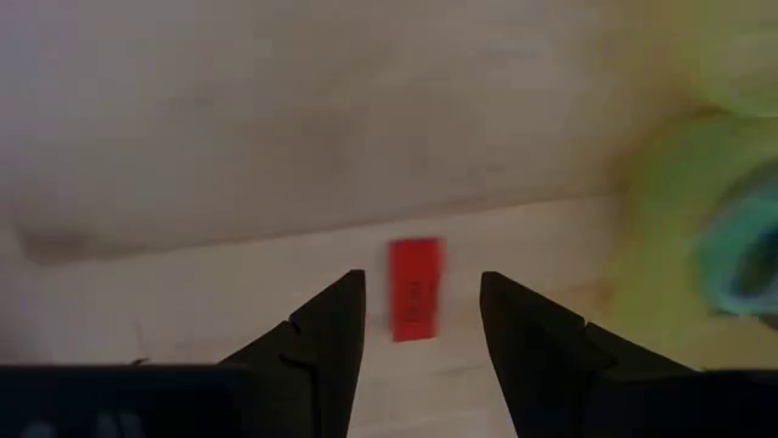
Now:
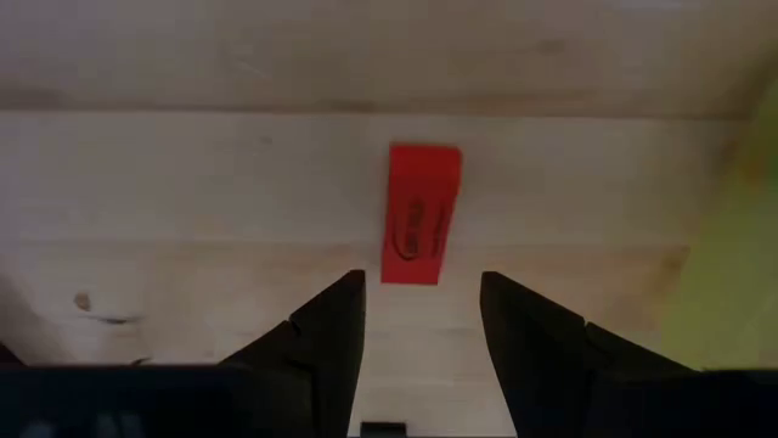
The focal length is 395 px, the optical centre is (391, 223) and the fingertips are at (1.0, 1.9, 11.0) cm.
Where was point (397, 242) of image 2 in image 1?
[401, 309]
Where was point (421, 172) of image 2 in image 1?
[413, 259]
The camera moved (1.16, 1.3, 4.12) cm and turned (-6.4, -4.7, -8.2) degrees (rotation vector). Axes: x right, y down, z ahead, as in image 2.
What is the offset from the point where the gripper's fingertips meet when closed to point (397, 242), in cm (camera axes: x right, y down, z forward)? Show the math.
Same point in image 1: (401, 309)
Lens distortion: small
With the camera's turn undone = (401, 309) rotated by (6.4, 4.7, 8.2) degrees = (424, 267)
Shift in x = 424 - 397 = 27 px
Pixels from centre = 424 - 391 = 33 px
Depth = (focal length * move right - pixels from centre * move ahead) / shift = (395 * 1.16 - 33 * 4.12) / 27 = (458.2 - 135.96) / 27 = 322.24 / 27 = 11.9 cm
Right of the camera = (x - centre x) * depth / focal length = (397 - 391) * 11.9 / 395 = 0.2 cm
Down from the camera = (y - centre y) * depth / focal length = (242 - 223) * 11.9 / 395 = 0.6 cm
From the fingertips = (right, down, depth) - fingertips = (0.2, 0.6, 11.9) - (1.0, 1.9, 11.0) = (-0.8, -1.3, 0.9) cm
Between the fingers? maybe
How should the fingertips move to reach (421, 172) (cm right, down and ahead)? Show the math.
Same point in image 1: (413, 259)
Lens distortion: small
With the camera's turn undone = (413, 259) rotated by (6.4, 4.7, 8.2) degrees = (443, 220)
Shift in y = 220 - 172 = 48 px
Pixels from centre = 220 - 223 = -3 px
Depth = (focal length * move down - pixels from centre * move ahead) / shift = (395 * 1.3 - (-3) * 4.12) / 48 = (513.5 - (-12.36)) / 48 = 525.86 / 48 = 11.0 cm
Right of the camera = (x - centre x) * depth / focal length = (421 - 391) * 11.0 / 395 = 0.8 cm
Down from the camera = (y - centre y) * depth / focal length = (172 - 223) * 11.0 / 395 = -1.4 cm
From the fingertips = (right, down, depth) - fingertips = (0.8, -1.4, 11.0) - (1.0, 1.9, 11.0) = (-0.2, -3.3, 0.0) cm
Between the fingers? no
